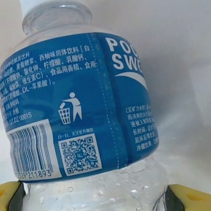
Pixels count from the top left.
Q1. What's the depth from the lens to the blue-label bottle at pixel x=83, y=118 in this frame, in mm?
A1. approximately 70 millimeters

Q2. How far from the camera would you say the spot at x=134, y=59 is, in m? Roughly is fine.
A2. approximately 0.09 meters

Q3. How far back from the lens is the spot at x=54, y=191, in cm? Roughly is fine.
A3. approximately 8 centimeters

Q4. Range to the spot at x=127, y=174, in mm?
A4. approximately 81 millimeters

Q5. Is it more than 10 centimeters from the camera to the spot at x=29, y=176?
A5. no

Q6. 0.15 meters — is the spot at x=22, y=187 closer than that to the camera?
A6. yes

